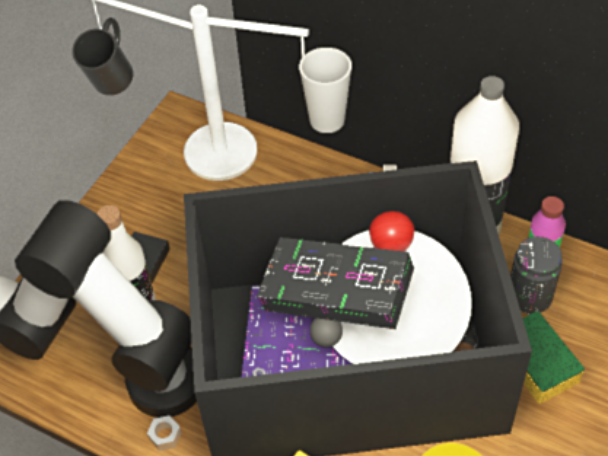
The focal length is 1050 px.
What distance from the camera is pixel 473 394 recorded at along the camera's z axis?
1311 millimetres

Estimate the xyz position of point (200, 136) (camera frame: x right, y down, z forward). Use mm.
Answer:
(-173, -154, 1744)

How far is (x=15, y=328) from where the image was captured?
1378 mm

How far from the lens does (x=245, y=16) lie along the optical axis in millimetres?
1961

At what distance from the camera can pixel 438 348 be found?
4.490 ft

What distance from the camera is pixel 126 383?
1.45m

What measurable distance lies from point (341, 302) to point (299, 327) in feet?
0.43

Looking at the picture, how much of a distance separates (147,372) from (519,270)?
52.9cm

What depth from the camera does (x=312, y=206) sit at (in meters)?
1.44

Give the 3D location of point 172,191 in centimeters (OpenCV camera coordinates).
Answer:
(-21.3, -5.9, 169.3)

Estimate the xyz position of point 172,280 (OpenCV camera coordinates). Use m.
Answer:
(-0.199, 0.080, 1.589)

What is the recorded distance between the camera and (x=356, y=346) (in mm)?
1377

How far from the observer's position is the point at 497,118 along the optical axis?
4.587 ft

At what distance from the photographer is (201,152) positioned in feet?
5.65
